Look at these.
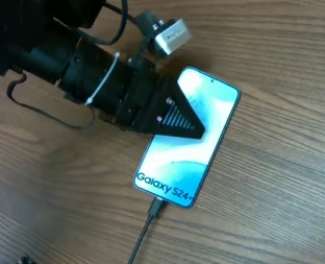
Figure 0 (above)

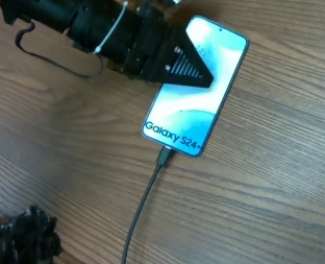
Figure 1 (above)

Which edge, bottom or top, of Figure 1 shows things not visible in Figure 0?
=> bottom
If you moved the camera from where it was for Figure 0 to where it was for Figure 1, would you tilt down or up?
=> down
